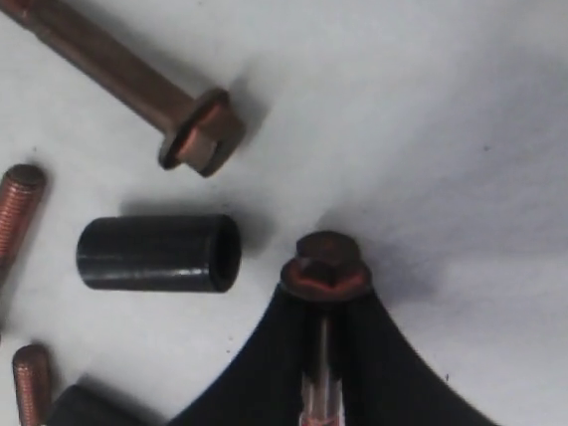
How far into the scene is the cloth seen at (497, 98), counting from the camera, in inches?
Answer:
3.8 inches.
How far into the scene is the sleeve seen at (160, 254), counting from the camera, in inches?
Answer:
4.3 inches.
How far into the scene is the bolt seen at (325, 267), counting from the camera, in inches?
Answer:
4.1 inches.
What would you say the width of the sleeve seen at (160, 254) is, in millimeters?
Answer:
17 millimeters.
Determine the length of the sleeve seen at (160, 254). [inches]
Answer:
1.5 inches.
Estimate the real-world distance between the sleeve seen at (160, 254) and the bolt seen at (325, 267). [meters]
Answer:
0.038 meters.
